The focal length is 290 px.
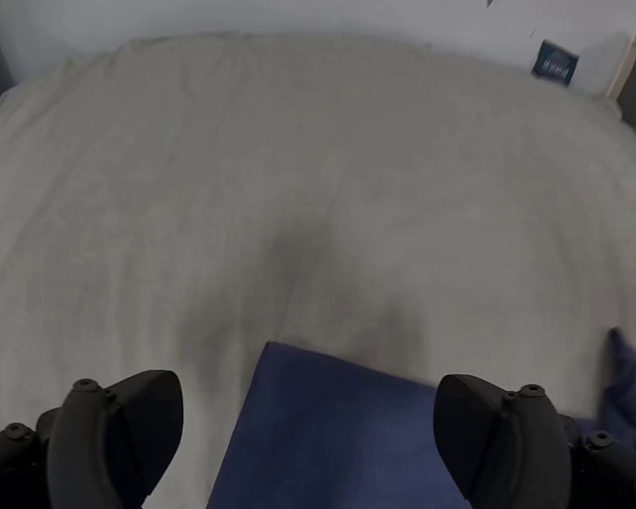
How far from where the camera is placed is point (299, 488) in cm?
11.8

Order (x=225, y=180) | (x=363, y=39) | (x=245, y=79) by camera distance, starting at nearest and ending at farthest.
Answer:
1. (x=225, y=180)
2. (x=245, y=79)
3. (x=363, y=39)

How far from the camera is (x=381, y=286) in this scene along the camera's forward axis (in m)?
0.187

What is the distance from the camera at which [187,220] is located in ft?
0.680

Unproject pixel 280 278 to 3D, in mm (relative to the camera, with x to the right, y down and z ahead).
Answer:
(-24, 16, 185)

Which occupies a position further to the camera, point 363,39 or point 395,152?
point 363,39

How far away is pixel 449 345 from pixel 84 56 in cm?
99.0

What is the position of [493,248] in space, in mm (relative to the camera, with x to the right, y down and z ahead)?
(144, -4, 211)

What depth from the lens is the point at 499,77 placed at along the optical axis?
47.9 cm

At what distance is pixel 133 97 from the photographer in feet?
1.077

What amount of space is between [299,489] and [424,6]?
2.952 feet

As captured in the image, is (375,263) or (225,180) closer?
(375,263)

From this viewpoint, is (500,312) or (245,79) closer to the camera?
(500,312)

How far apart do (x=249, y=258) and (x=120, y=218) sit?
12.3cm

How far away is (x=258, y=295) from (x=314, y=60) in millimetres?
417

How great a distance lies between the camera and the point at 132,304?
16.7 cm

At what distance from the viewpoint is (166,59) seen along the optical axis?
418mm

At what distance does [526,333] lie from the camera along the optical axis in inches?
6.73

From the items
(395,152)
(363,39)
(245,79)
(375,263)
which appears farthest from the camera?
(363,39)

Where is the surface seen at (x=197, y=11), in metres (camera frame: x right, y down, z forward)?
(-0.309, -0.624, 0.531)

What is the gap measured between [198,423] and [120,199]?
0.197 m

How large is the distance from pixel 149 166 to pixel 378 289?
9.25 inches

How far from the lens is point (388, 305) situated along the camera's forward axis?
180 mm
